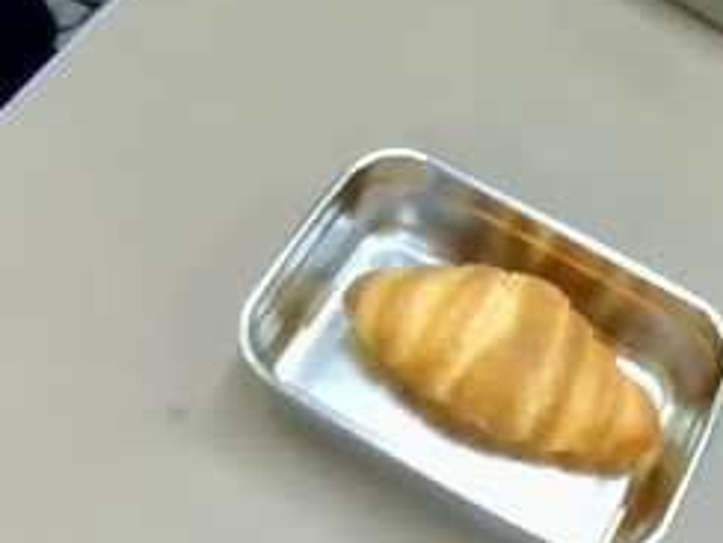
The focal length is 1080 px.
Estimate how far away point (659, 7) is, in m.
0.62
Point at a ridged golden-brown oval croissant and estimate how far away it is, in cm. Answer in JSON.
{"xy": [484, 342], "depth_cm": 43.7}
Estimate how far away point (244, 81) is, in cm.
53.1
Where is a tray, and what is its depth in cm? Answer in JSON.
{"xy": [398, 209], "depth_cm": 48.4}
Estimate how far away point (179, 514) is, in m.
0.42
